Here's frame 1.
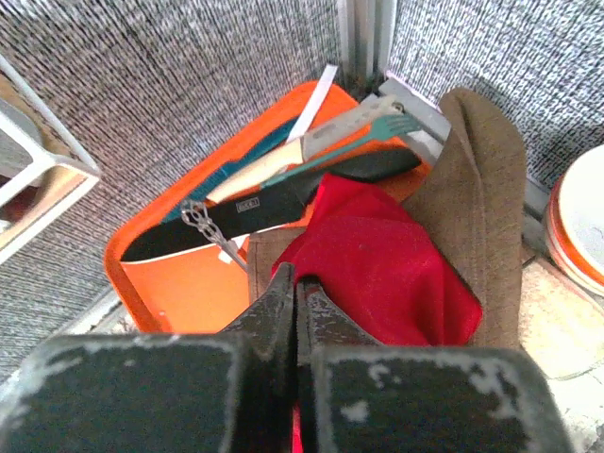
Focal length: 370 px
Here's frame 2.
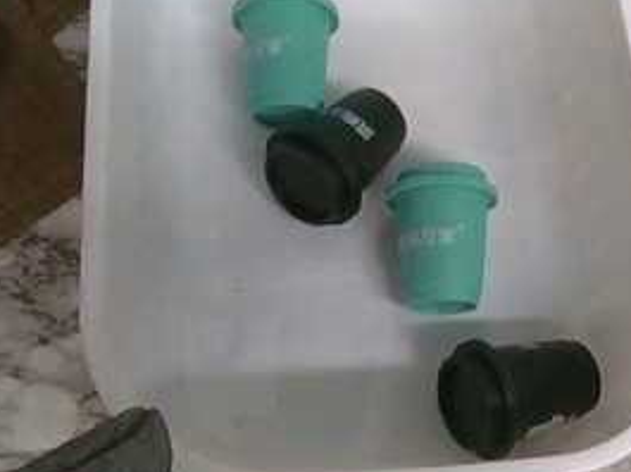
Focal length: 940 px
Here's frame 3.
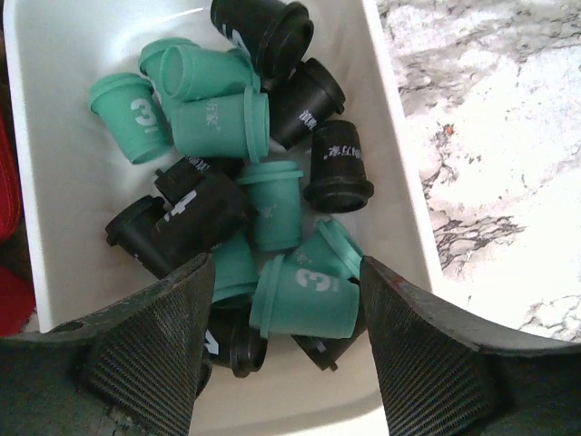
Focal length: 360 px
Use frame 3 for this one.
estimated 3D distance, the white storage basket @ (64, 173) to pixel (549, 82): 27.2 centimeters
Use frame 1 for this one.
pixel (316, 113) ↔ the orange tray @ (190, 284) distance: 21.6 centimeters
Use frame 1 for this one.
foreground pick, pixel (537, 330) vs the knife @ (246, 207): pixel (537, 330)
